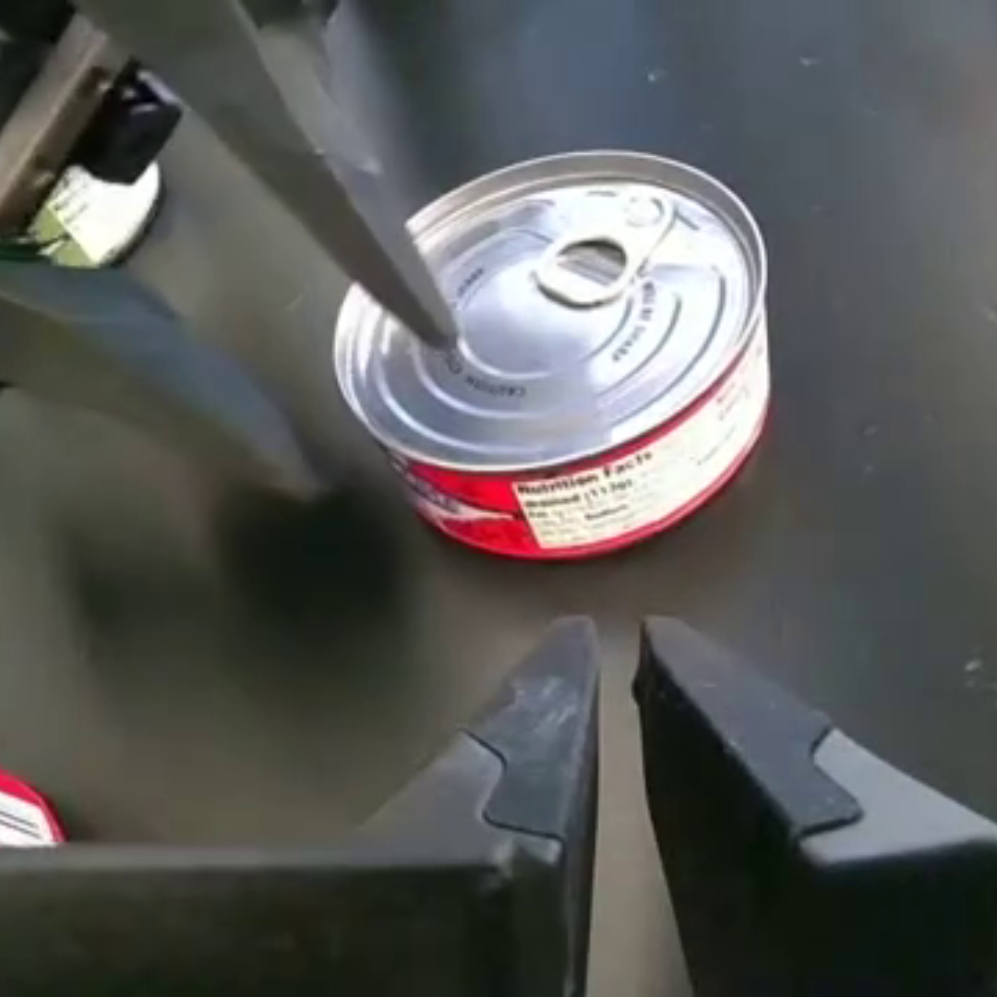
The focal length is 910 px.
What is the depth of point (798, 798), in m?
0.063
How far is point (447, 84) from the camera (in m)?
0.297
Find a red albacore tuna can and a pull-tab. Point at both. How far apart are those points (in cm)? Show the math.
Red albacore tuna can: at (563, 430), depth: about 15.1 cm
Pull-tab: at (588, 267), depth: about 16.8 cm
Gap across the image: about 3.2 cm
Depth gap = 16.8 - 15.1 = 1.7 cm
Straight-line distance = sqrt(gap across the image^2 + depth gap^2) = sqrt(3.2^2 + 1.7^2) = 3.6 cm
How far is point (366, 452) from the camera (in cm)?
20.9
